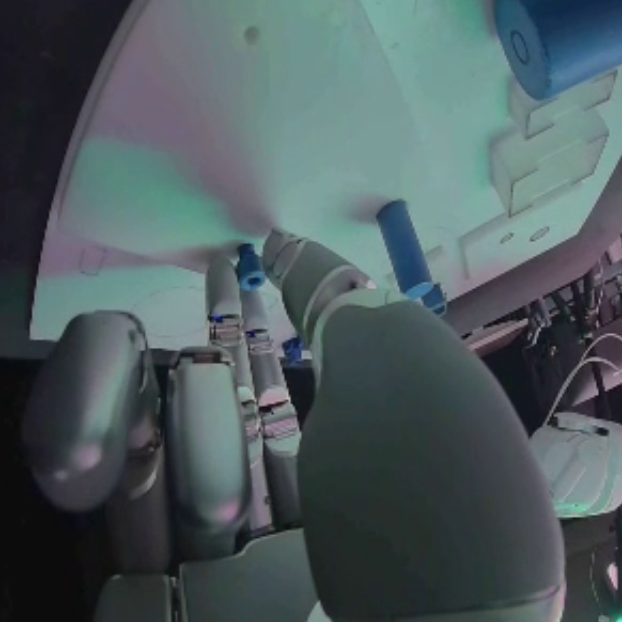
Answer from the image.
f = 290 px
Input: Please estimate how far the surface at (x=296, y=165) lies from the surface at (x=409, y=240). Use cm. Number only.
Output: 5.7
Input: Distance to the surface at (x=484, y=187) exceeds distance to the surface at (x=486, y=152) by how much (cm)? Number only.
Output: 2.6
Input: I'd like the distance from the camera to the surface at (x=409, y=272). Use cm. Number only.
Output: 12.3
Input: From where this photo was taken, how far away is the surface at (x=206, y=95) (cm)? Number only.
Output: 8.0
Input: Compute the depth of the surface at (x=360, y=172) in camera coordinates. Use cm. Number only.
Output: 12.9
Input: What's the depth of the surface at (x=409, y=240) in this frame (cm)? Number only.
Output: 12.7
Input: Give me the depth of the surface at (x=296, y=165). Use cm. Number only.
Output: 11.7
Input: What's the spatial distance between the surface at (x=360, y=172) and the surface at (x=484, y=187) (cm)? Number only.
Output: 9.3
